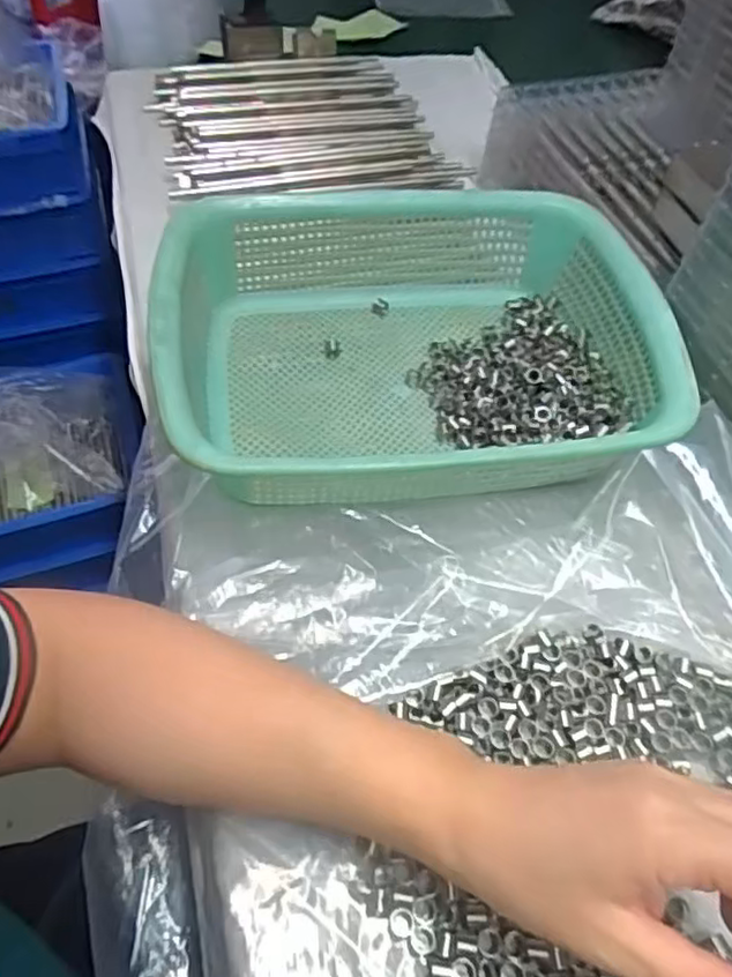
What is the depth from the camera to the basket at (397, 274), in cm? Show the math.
Edges: (148, 354), (683, 336)
Physical size parallel to the image plane ≈ 33.2 cm
Size in the image = √((683 − 148)² + (354 − 336)²) = 535 px
Focal length ≈ 710 px
Distance from the camera = focal length × physical size ÷ size in the image = 710 × 33.2 ÷ 535 = 44.1 cm
